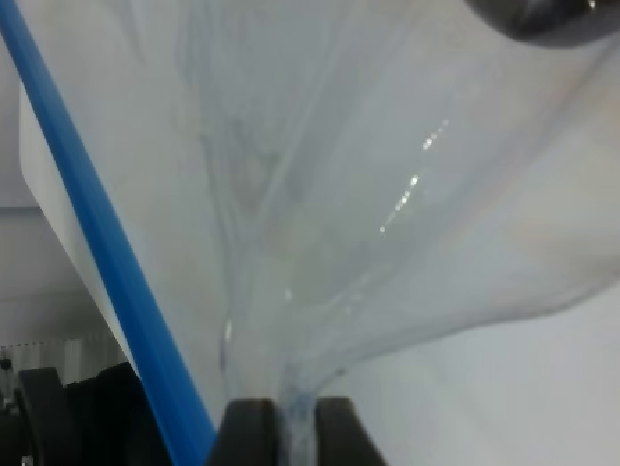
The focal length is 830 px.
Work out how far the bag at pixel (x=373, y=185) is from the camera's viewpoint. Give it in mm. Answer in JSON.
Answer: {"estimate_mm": 289}
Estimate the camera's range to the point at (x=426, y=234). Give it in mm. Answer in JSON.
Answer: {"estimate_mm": 264}
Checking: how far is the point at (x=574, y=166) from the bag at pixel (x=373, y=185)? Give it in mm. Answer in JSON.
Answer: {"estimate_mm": 82}
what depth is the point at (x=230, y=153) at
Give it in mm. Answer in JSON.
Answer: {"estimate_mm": 377}
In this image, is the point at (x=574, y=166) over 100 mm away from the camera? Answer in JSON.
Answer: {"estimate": true}
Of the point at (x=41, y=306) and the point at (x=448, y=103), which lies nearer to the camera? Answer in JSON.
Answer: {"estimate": "point at (x=448, y=103)"}
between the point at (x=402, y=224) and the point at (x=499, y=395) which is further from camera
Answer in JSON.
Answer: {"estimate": "point at (x=402, y=224)"}
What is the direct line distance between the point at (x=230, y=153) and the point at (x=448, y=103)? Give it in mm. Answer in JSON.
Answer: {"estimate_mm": 141}
